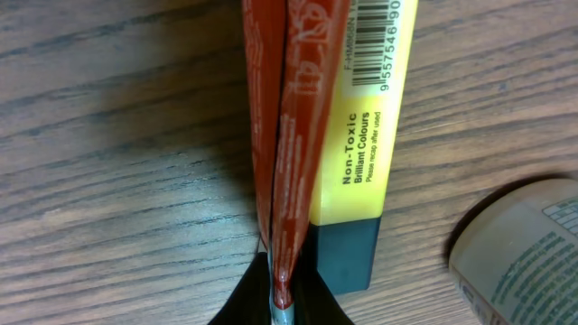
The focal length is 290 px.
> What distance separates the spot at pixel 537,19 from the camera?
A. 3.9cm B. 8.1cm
B. 8.1cm
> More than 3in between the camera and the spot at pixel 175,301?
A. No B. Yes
B. Yes
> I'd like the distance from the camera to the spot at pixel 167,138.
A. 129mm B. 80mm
B. 80mm
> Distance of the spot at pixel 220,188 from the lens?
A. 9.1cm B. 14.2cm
A. 9.1cm
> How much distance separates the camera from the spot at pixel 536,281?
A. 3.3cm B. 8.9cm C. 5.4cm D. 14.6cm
B. 8.9cm
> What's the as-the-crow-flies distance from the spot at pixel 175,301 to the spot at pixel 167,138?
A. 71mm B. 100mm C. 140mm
A. 71mm
